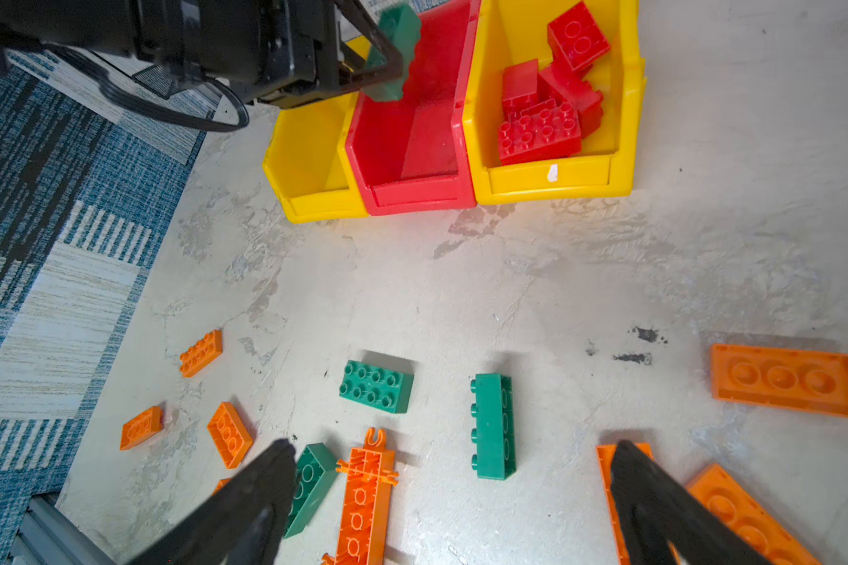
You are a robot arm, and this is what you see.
Sorting detections by x descending, would the orange brick near (816, 382) come before or after an object sitting exactly at the image centre? Answer: Before
Explaining to a person looking back at the camera: is the long green lego near (491, 386) on their right or left relative to the orange brick near (816, 382)? Answer: Right
